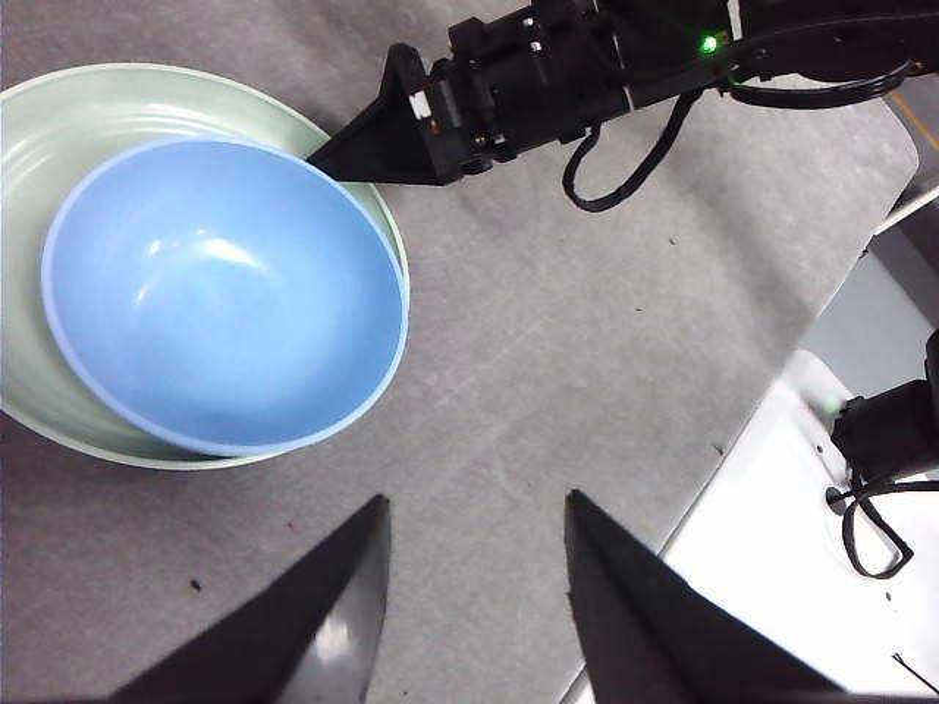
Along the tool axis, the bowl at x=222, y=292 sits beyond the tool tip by 193 mm.
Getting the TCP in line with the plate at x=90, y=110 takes 173 mm left and 68 mm up.
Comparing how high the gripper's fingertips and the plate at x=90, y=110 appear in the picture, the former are lower.
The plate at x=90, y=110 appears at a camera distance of 295 mm.
